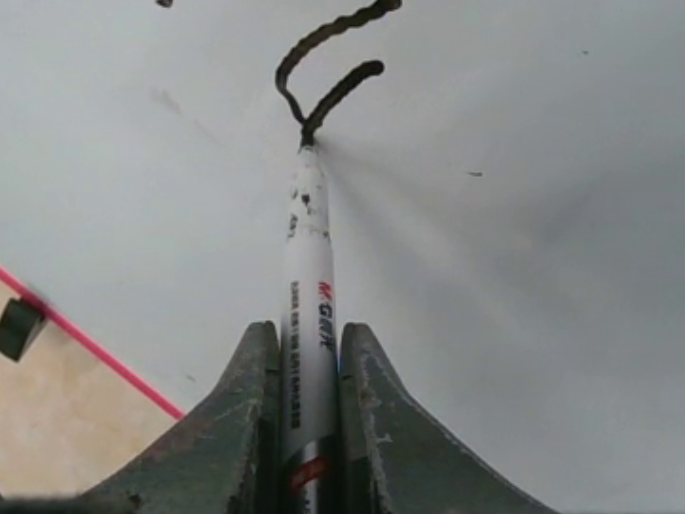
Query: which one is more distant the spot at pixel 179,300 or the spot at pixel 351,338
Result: the spot at pixel 179,300
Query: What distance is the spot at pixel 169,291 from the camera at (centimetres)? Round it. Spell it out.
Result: twenty-six centimetres
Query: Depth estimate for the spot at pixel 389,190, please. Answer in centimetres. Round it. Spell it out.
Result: eighteen centimetres
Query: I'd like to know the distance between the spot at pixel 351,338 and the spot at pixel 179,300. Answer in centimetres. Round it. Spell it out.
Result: fifteen centimetres
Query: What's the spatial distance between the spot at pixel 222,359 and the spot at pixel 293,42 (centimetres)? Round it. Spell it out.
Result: thirteen centimetres
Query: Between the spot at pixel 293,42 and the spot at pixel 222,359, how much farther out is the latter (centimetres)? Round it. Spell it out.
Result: eleven centimetres
